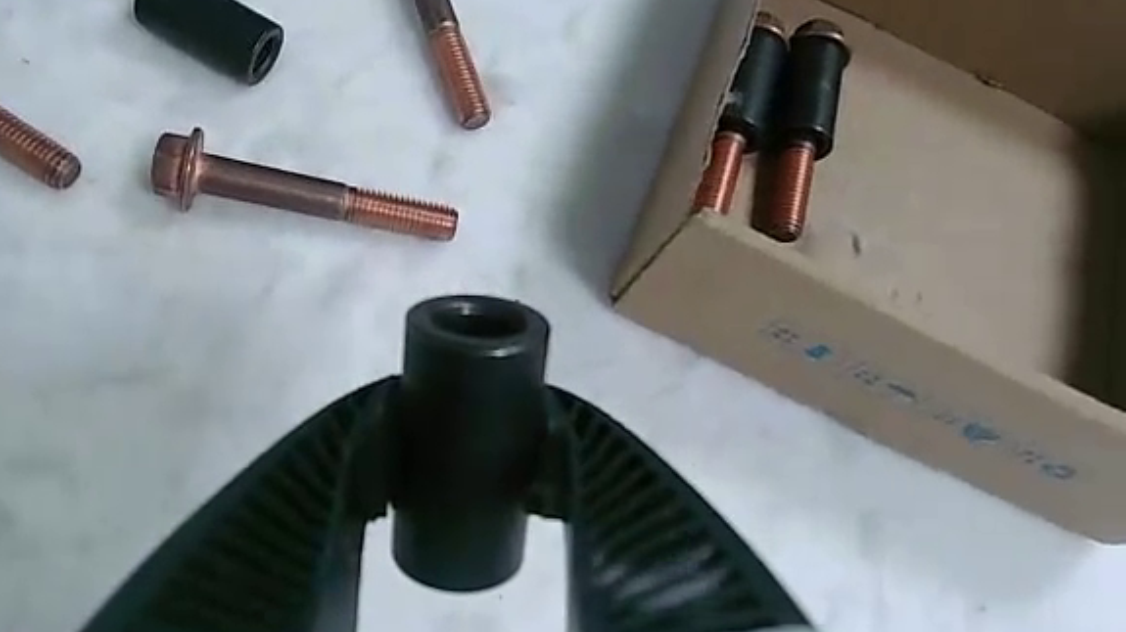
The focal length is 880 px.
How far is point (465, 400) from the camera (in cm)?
11.5
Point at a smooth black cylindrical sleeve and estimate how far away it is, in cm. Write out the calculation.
Pixel: (465, 494)
Edge pixels: (466, 592), (476, 296)
Size in pixels = √((476 - 466)² + (592 - 296)²) = 296 px
Physical size ≈ 4.2 cm
Depth = focal length × physical size / size in pixels = 880 × 4.2 / 296 = 12.5 cm
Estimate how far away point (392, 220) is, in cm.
21.4
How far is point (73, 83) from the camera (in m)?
0.221
